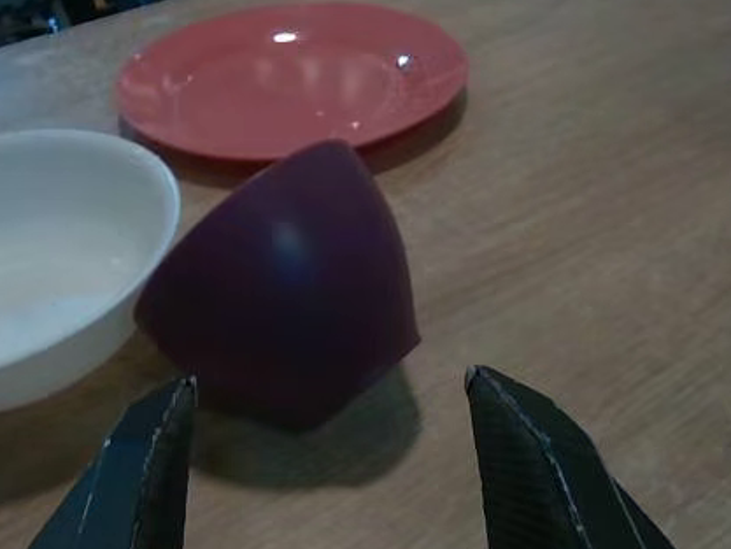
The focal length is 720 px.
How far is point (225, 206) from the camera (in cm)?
20.6
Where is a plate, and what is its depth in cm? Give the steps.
Location: (260, 81)
Opposite edges: (120, 107), (463, 52)
Apparent size = sqrt((463 - 120)**2 + (107 - 52)**2) = 347 px
Actual size ~ 20.0 cm
Distance from the camera = focal length * actual size / apparent size = 720 * 20.0 / 347 = 41.5 cm
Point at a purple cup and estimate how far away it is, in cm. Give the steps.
Location: (302, 351)
Opposite edges: (220, 206), (369, 385)
Apparent size = sqrt((369 - 220)**2 + (385 - 206)**2) = 233 px
Actual size ~ 6.9 cm
Distance from the camera = focal length * actual size / apparent size = 720 * 6.9 / 233 = 21.3 cm
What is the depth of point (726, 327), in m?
0.259
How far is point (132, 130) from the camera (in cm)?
41.7
